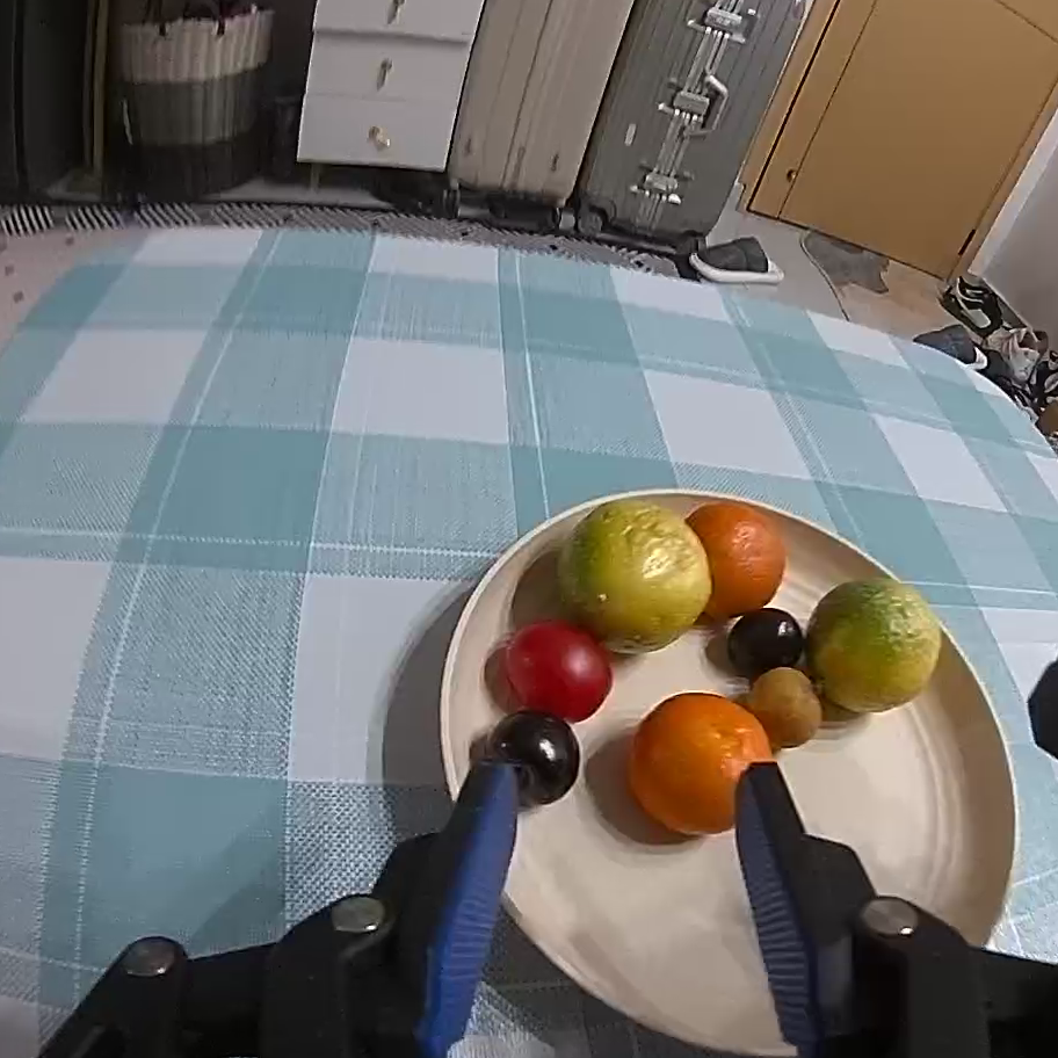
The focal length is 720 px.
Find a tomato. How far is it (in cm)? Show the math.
Pixel: (558, 668)
Opposite edges: (502, 651), (612, 685)
Size in pixels = sqrt((612 - 502)^2 + (685 - 651)^2) = 115 px
Physical size: about 3.3 cm
Distance = focal length * physical size / size in pixels = 720 * 3.3 / 115 = 20.7 cm
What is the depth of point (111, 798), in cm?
15.7
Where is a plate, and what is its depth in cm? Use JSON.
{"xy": [950, 797], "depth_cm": 23.7}
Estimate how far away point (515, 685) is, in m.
0.202
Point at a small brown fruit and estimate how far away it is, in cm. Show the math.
Pixel: (784, 707)
Opposite edges: (764, 674), (808, 740)
Size in pixels = sqrt((808 - 764)^2 + (740 - 674)^2) = 79 px
Physical size: about 2.6 cm
Distance = focal length * physical size / size in pixels = 720 * 2.6 / 79 = 23.7 cm
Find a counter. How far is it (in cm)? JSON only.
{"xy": [208, 517], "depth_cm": 22.6}
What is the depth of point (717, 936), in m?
0.188
